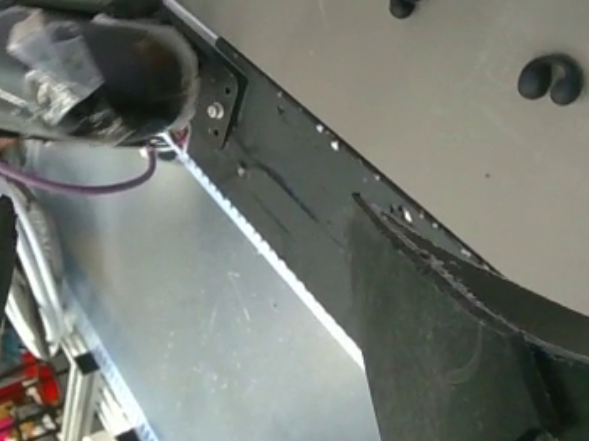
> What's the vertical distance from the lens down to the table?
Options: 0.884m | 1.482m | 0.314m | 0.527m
0.314m
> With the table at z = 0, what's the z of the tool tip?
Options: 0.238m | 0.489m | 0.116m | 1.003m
0.238m
